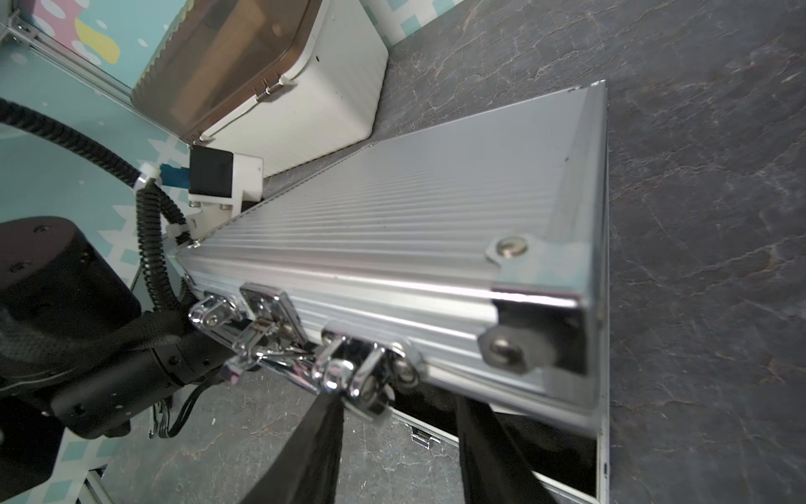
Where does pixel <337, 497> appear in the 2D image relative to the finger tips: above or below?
Below
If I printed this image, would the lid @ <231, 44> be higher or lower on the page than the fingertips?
Higher
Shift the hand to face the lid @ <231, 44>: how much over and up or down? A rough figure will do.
Left: 186 mm; up: 133 mm
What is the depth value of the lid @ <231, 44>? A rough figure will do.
Approximately 311 mm
